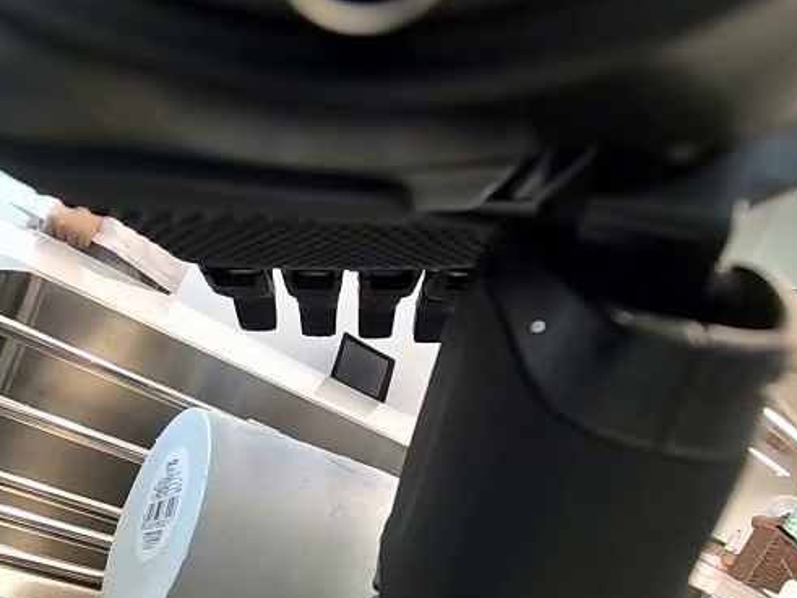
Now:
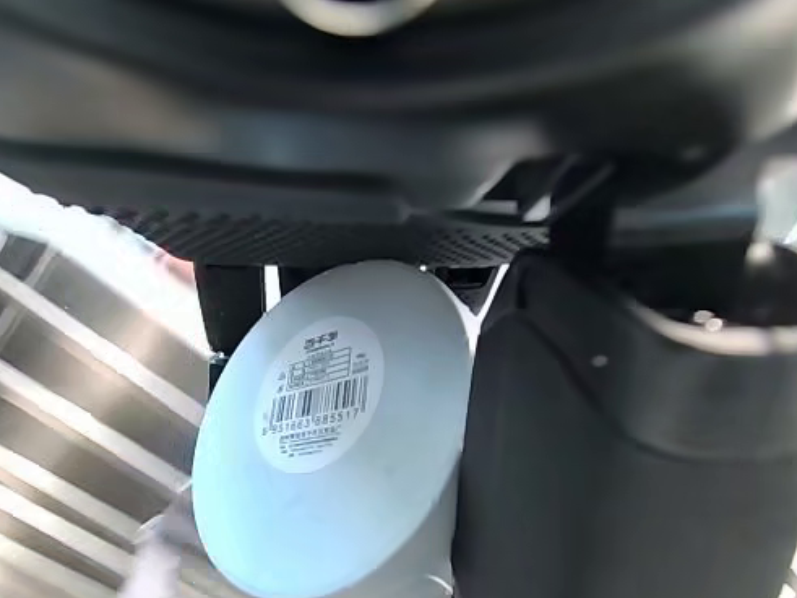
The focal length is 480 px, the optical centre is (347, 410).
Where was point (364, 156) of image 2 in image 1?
on the gripper
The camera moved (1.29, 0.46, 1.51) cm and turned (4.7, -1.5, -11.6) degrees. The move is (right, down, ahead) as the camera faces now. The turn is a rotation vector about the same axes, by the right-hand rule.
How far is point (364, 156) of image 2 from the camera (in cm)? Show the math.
In image 1: it moves with the camera, so can't triangulate
Estimated depth ~ 4.8 cm
